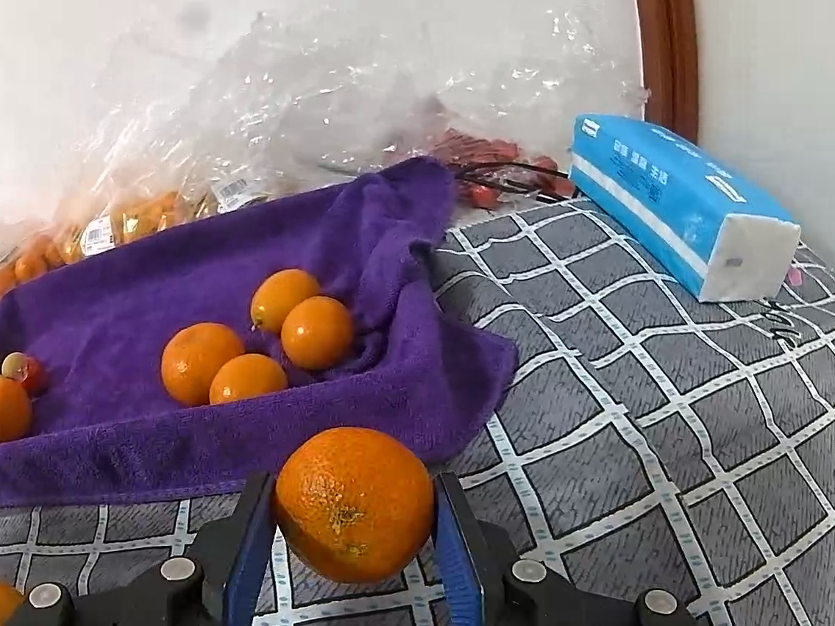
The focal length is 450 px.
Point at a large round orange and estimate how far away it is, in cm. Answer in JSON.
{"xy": [354, 497], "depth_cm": 10.1}
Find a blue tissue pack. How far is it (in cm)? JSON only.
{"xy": [706, 221], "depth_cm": 16.5}
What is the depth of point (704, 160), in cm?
18.9
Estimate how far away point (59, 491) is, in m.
0.17
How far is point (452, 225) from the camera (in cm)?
30.0
